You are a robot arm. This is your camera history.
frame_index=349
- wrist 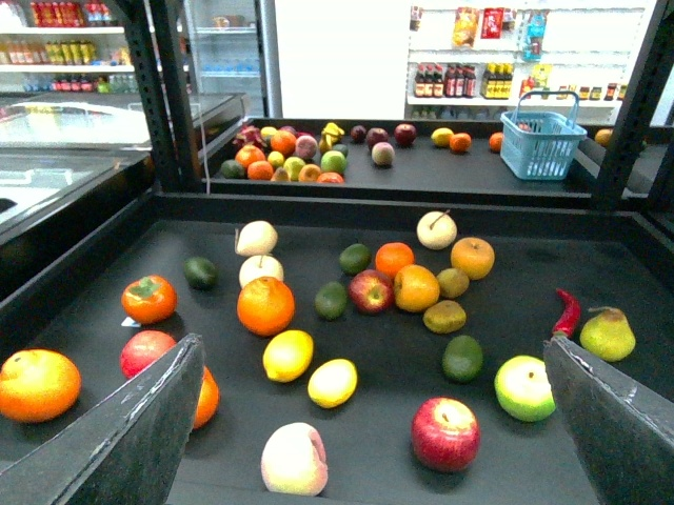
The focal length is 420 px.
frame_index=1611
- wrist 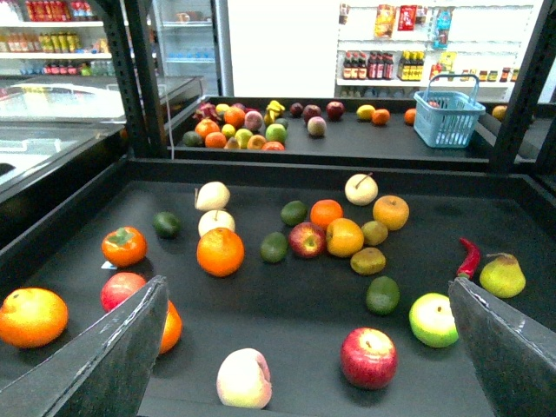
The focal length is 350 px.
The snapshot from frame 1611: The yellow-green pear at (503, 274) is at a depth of 66.9 cm.
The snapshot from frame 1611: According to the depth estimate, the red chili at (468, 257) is 77.1 cm from the camera.
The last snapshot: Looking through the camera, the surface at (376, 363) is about 48.7 cm away.
